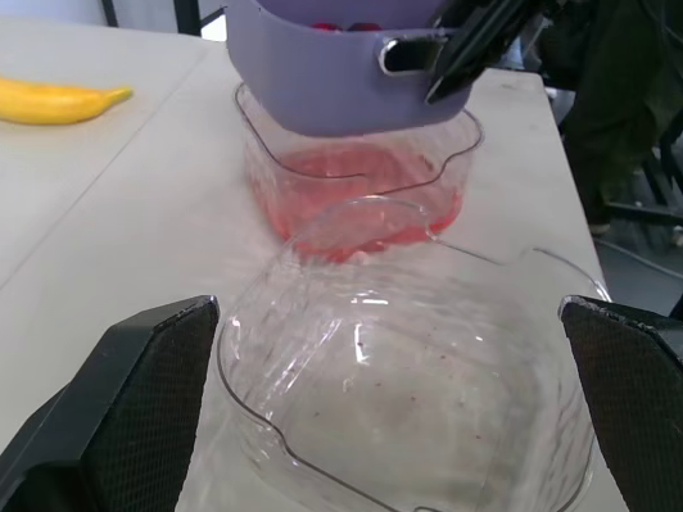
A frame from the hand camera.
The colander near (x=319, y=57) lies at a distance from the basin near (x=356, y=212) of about nine centimetres.
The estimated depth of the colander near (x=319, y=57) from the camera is twenty-five centimetres.
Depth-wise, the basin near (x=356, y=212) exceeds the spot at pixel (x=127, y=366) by twenty-four centimetres.
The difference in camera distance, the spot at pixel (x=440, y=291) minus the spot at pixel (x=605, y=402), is twenty-five centimetres.
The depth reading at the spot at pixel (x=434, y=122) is thirty-one centimetres.
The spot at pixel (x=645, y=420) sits seven centimetres from the camera.
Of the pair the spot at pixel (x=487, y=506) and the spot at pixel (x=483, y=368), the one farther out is the spot at pixel (x=483, y=368).
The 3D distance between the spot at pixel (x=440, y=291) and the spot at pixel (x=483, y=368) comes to six centimetres.
